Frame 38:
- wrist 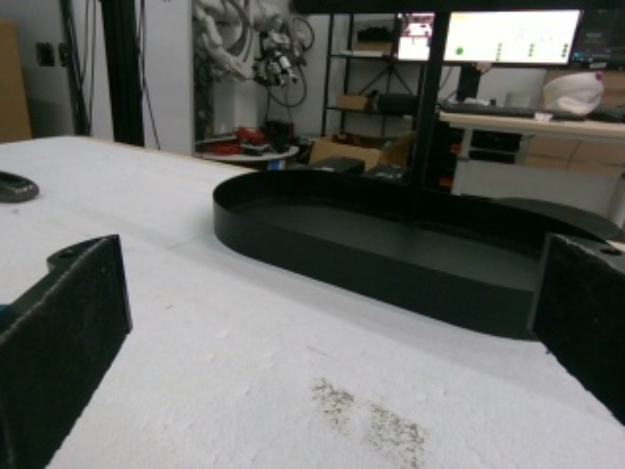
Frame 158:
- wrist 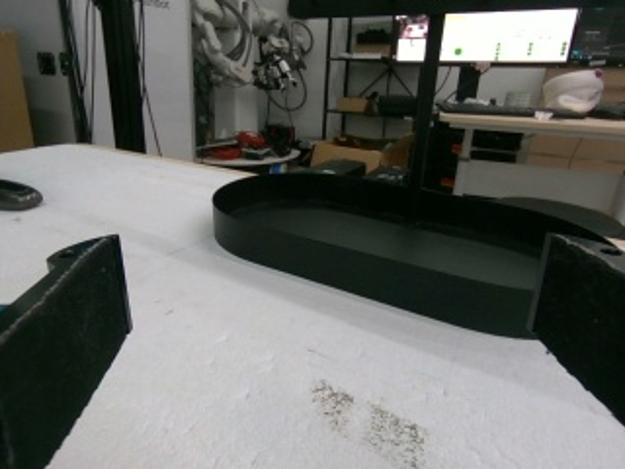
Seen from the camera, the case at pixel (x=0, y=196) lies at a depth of 37 cm.
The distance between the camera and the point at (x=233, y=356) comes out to 21 cm.
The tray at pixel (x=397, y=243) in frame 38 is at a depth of 35 cm.
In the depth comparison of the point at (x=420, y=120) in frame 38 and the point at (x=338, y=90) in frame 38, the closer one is the point at (x=420, y=120) in frame 38.
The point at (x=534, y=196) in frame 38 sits 181 cm from the camera.
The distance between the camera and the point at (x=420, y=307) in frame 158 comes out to 25 cm.
